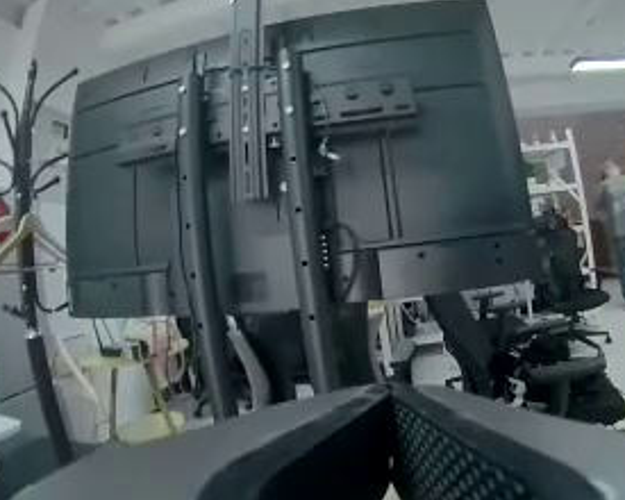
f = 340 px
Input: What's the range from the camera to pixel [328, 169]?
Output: Looks like 2.3 feet.
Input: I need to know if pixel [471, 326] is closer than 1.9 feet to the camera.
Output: No.
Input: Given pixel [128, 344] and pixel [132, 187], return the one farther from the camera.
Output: I'd go with pixel [128, 344].
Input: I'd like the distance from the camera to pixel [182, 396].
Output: 9.9 feet, roughly.
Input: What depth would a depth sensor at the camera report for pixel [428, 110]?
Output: It's about 2.1 feet away.
